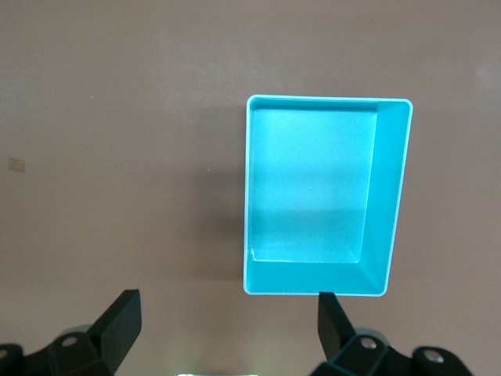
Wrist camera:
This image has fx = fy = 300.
**Question:** Would the gripper have to move left or right to meet the teal bin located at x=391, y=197?
**Answer:** right

**Question:** How far forward until the jaws are level with the teal bin?
**Answer:** about 12.5 inches

